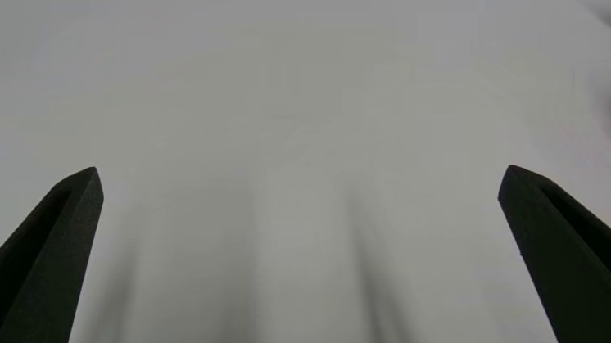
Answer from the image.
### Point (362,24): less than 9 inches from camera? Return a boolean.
false

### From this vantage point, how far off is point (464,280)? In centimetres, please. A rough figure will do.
I'd estimate 23 centimetres.

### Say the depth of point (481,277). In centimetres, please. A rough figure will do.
About 23 centimetres.

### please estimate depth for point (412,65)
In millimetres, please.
Its depth is about 383 millimetres.

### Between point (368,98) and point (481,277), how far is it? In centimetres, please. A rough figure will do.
15 centimetres or so.

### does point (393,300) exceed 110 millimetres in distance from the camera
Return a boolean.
true

